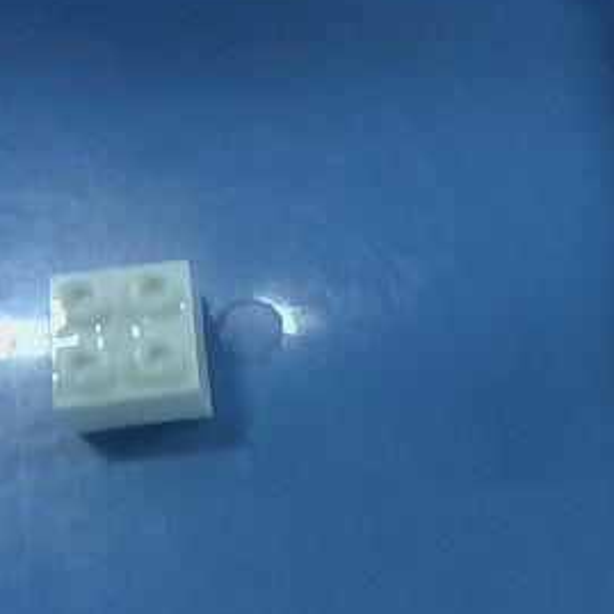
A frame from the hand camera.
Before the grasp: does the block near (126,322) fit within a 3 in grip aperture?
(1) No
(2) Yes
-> 2
